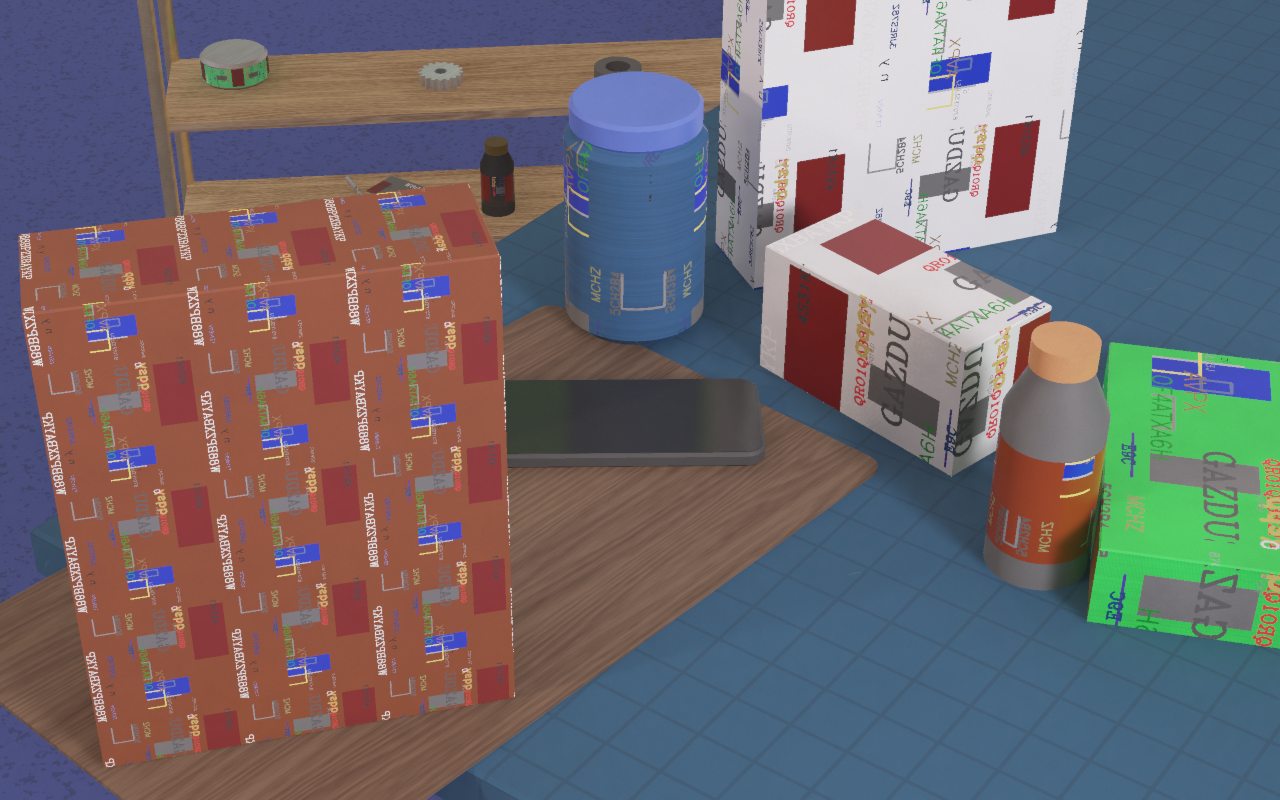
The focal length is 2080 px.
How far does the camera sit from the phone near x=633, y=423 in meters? 1.034 m
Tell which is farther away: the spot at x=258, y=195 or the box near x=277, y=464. the spot at x=258, y=195
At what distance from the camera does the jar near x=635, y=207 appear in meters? 1.058 m
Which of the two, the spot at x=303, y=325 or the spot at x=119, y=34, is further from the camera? the spot at x=119, y=34
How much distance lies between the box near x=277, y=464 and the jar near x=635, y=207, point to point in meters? 0.331 m
